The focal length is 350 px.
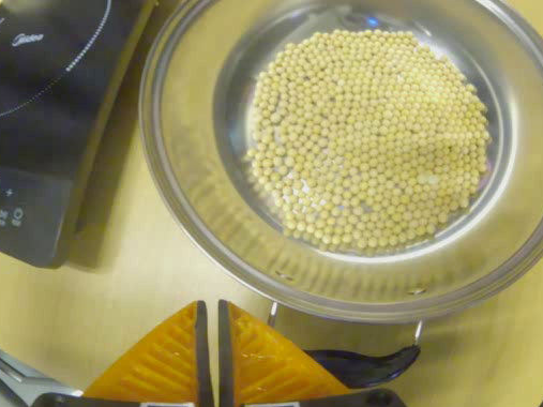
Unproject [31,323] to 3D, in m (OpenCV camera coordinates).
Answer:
(-0.193, 0.123, 0.221)

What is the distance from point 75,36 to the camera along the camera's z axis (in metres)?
0.226

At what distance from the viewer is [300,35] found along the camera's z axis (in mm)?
235

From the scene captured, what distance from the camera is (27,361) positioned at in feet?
0.696

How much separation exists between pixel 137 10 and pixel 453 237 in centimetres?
30.7

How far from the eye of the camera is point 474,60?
20.8 centimetres

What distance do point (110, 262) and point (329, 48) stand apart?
0.810ft

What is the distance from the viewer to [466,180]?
0.209m

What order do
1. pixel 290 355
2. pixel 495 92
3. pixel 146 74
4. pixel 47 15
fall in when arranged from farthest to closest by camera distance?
pixel 47 15 → pixel 495 92 → pixel 146 74 → pixel 290 355

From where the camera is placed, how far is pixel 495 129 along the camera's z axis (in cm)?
20.7

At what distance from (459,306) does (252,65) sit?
222 mm

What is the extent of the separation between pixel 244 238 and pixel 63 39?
0.811ft

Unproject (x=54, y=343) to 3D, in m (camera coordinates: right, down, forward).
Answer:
(-0.166, 0.135, 0.216)

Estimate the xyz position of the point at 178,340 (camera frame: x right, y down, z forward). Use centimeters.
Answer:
(-3.1, 5.6, 11.1)

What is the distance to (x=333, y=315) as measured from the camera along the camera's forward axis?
6.14 inches

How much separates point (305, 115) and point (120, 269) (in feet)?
0.602

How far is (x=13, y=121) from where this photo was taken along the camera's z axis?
0.208 m

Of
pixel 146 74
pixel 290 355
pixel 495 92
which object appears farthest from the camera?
pixel 495 92

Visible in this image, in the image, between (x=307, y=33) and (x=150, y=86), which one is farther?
(x=307, y=33)

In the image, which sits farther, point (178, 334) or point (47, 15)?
point (47, 15)

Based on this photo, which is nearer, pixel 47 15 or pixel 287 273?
pixel 287 273

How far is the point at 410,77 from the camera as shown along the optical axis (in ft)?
0.749

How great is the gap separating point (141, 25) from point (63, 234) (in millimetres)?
201
